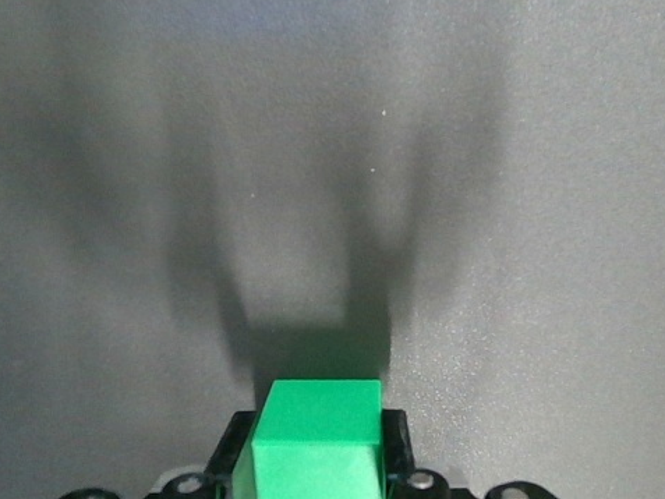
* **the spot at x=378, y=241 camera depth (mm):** 157
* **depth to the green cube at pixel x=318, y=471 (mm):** 142
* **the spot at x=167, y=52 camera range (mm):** 144
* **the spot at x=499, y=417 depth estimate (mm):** 174
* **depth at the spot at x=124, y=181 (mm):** 156
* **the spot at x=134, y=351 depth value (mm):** 175
